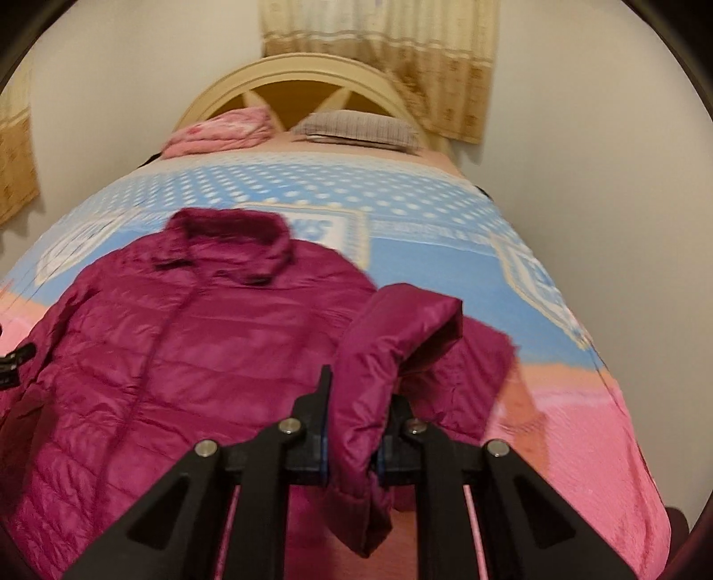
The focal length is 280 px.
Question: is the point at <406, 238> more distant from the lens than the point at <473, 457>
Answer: yep

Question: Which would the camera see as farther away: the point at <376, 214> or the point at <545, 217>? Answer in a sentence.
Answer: Between the point at <376, 214> and the point at <545, 217>, the more distant from the lens is the point at <545, 217>.

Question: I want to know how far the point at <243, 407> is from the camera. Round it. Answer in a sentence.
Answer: By my estimate, the point at <243, 407> is 21 centimeters from the camera.

